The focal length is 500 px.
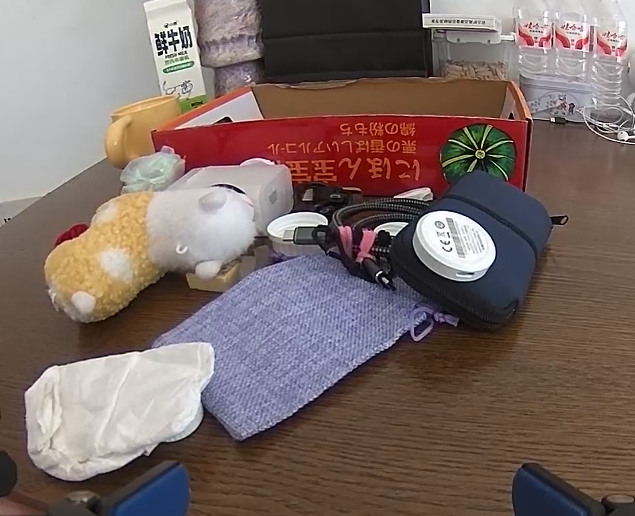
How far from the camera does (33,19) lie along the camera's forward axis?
0.953m

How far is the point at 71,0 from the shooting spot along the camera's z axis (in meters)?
0.910

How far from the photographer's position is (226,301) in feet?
0.889

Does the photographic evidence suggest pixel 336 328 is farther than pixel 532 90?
No

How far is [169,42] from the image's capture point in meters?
0.732

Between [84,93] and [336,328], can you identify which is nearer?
[336,328]

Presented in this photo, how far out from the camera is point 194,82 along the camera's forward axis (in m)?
0.773

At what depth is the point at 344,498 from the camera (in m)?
0.165

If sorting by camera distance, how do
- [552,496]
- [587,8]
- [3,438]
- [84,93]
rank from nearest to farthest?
1. [552,496]
2. [3,438]
3. [587,8]
4. [84,93]

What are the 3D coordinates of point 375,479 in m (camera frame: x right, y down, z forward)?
(0.021, 0.082, 0.171)

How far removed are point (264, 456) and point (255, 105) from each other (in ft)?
1.721

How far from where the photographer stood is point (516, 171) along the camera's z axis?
36.3 cm

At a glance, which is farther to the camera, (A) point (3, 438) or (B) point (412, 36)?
(B) point (412, 36)

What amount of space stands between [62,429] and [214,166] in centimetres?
28.7

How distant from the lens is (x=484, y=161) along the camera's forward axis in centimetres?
36.7

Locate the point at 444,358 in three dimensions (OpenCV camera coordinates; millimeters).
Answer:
(60, 47, 227)

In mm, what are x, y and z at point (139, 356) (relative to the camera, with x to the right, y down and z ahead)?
(-89, 46, 233)

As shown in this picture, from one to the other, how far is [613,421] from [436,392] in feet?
0.265

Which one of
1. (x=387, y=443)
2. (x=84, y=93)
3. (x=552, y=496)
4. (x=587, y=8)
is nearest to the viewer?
(x=552, y=496)

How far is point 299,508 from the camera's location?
16.4 cm

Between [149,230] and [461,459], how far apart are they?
221 millimetres

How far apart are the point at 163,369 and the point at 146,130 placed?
0.466 m

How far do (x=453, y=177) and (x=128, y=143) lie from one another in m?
0.418
